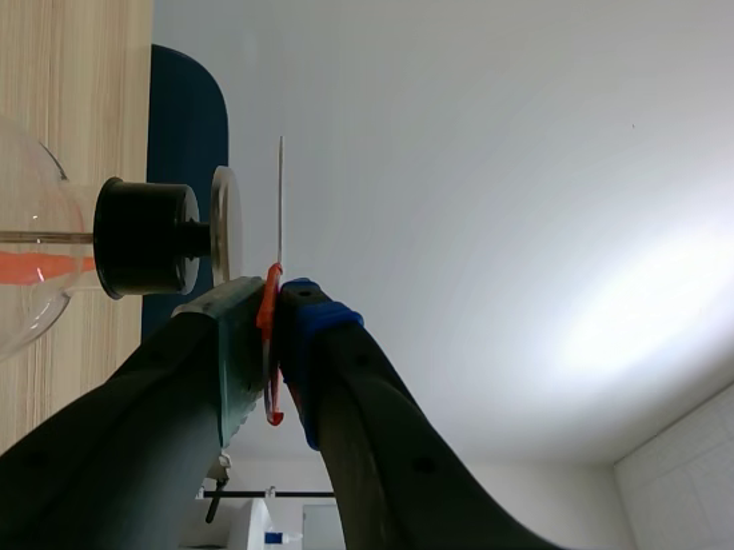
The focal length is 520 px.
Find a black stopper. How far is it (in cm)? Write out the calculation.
Position in the image: (148, 239)
Opposite edges: (152, 183), (152, 294)
Size in pixels = 294 - 183 = 111 px
Actual size: about 3.6 cm
Distance = focal length * actual size / size in pixels = 520 * 3.6 / 111 = 16.9 cm
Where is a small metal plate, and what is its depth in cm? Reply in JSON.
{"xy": [224, 226], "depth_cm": 15.7}
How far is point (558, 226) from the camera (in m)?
1.41
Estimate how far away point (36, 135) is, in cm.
32.7
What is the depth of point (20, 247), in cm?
15.4
